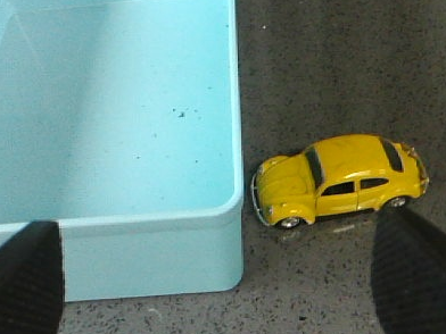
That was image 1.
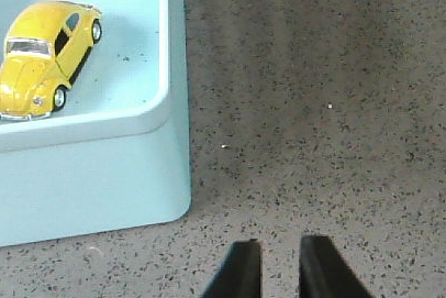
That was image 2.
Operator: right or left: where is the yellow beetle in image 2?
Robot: left
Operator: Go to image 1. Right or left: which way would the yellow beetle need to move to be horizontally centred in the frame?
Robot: left
